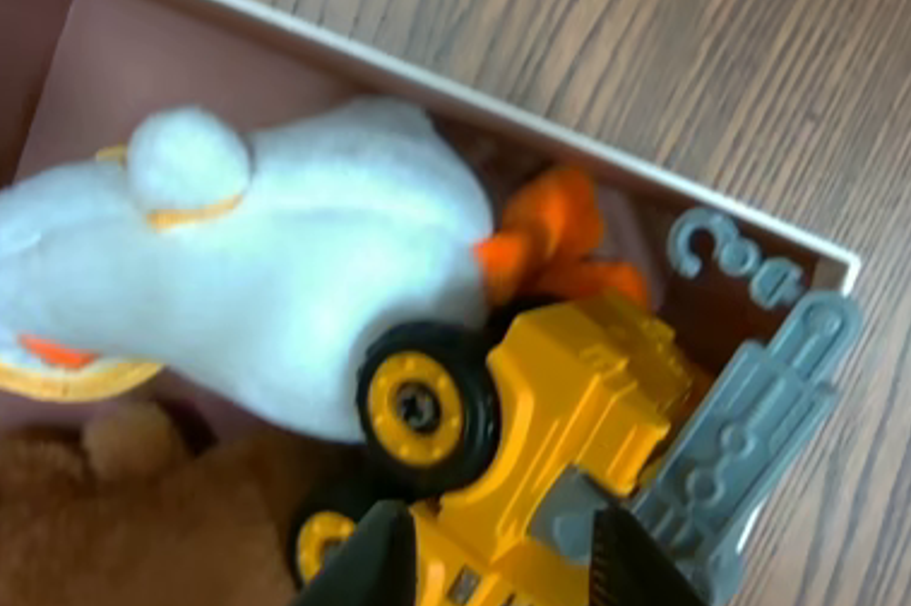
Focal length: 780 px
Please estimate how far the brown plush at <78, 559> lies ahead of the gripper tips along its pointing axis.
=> About 53 millimeters.
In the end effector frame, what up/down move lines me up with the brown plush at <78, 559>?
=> 62 millimeters down.
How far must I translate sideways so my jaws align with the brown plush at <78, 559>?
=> 93 millimeters left.
